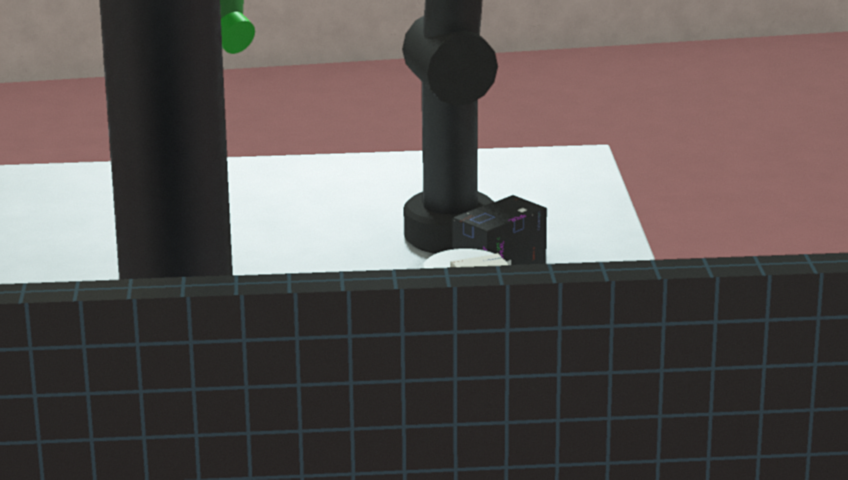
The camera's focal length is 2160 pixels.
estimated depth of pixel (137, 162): 1.3 m
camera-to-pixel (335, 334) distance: 0.9 m
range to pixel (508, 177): 2.2 m
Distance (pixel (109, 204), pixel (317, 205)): 0.2 m
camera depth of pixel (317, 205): 2.1 m
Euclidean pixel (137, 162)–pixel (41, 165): 0.9 m
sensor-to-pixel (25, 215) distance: 2.1 m
